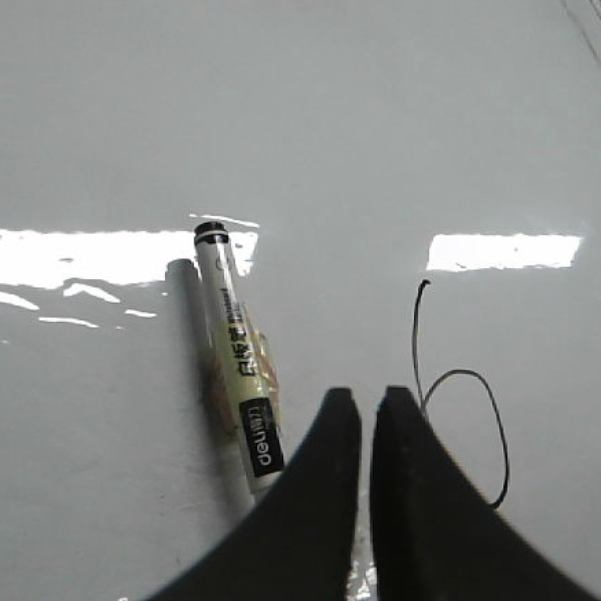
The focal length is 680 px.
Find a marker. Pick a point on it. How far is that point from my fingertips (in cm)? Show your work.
Where the fingertips would meet: pixel (368, 436), depth: about 11.6 cm
Marker: pixel (234, 340), depth: about 27.6 cm
Ahead = object depth - fingertip depth = 27.6 - 11.6 = 16.0 cm
Right of the fingertips: about -5.5 cm
Down from the fingertips: about 0.6 cm
Straight-line distance = sqrt(ahead^2 + right^2 + down^2) = sqrt(16.0^2 + (-5.5)^2 + 0.6^2) = 16.9 cm
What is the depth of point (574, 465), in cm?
39.7
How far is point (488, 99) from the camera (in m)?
0.531
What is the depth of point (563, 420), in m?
0.409
